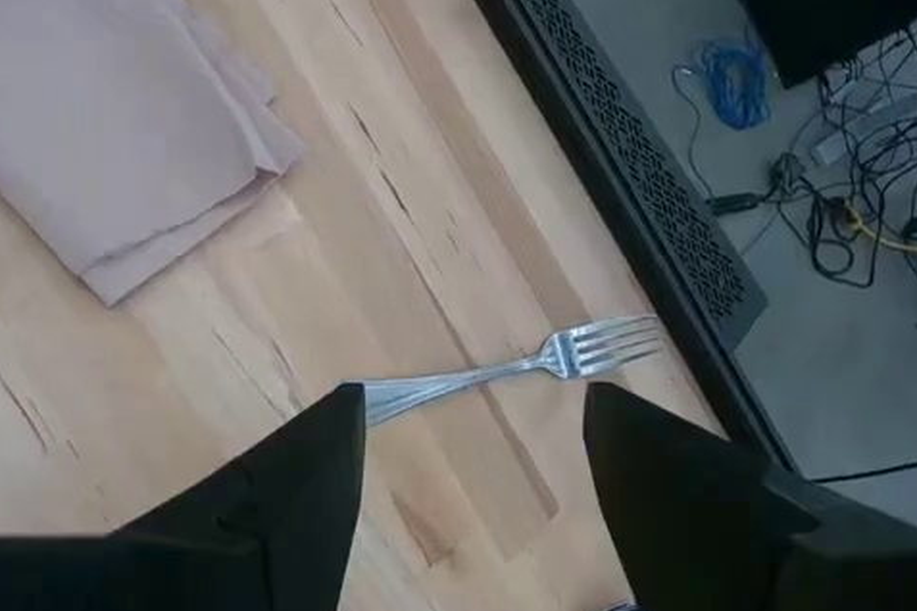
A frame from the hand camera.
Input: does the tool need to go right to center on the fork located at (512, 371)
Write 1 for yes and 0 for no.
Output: 1
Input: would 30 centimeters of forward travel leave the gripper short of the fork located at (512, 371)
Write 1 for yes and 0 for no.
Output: 0
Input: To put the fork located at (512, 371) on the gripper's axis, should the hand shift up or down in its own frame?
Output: down
